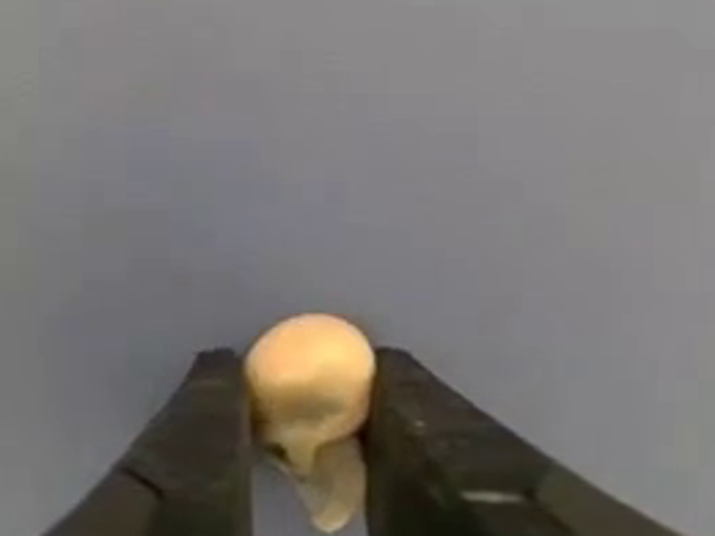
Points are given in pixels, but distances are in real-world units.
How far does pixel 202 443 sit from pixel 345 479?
29 mm

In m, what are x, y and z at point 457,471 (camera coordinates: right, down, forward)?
(0.008, 0.017, 0.076)

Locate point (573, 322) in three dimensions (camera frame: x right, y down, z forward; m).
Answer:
(0.025, 0.007, 0.113)

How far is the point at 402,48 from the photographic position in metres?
0.103

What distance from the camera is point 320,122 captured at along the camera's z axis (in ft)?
0.335

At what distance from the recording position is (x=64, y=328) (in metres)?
0.098

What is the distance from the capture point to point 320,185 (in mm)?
103

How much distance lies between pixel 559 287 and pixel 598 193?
1.2 cm

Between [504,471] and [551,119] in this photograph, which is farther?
[551,119]

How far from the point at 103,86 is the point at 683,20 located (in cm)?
6.8

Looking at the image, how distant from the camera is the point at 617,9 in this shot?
109mm

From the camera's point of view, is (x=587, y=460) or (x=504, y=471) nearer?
(x=504, y=471)

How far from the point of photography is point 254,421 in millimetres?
99

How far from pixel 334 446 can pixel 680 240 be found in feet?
0.162

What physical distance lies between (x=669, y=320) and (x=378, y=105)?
4.5cm

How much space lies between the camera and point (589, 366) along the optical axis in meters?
0.114

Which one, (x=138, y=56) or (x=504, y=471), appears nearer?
(x=504, y=471)

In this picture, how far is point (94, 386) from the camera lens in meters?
0.100

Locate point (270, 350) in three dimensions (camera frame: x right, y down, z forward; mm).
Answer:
(-10, 9, 97)

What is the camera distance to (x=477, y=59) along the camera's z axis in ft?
0.346

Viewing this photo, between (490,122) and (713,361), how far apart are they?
0.041 meters
